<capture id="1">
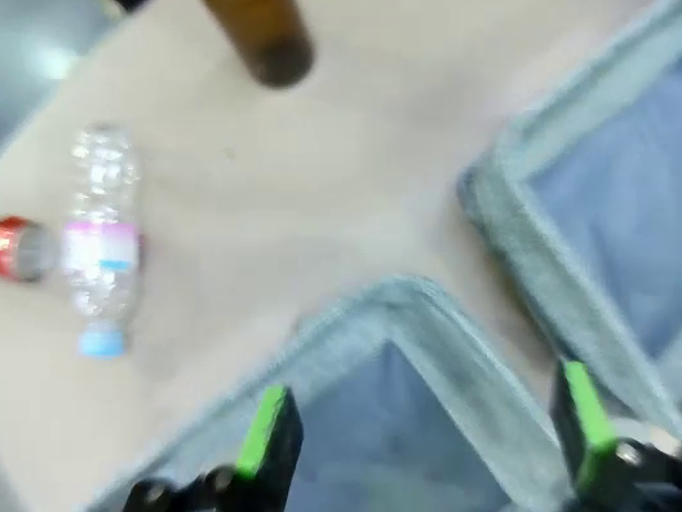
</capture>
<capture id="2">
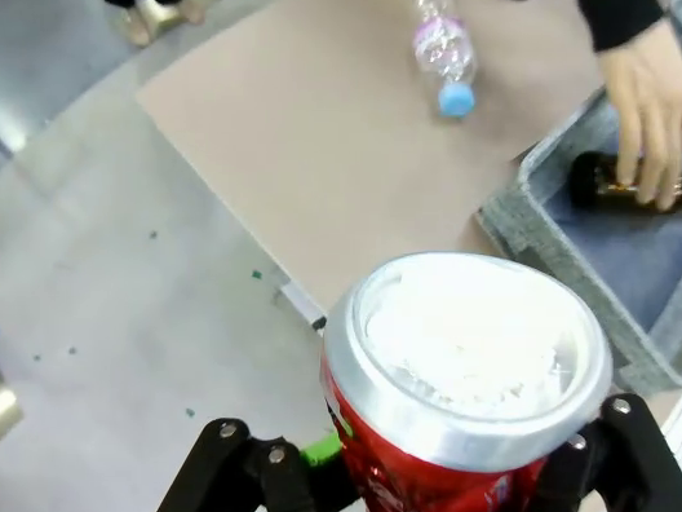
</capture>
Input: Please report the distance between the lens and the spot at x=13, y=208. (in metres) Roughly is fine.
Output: 1.37 metres
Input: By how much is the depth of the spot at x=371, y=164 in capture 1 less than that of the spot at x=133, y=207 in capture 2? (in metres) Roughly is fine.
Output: 1.05 metres
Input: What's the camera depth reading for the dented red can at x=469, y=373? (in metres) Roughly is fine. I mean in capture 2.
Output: 0.09 metres
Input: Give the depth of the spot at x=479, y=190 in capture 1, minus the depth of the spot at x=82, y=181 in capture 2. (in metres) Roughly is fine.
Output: -1.14 metres
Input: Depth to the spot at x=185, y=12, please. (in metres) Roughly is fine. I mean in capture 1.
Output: 0.36 metres
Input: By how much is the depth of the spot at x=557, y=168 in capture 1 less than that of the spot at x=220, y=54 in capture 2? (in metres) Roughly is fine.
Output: 0.16 metres
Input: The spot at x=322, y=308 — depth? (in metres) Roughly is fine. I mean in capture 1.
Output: 0.32 metres
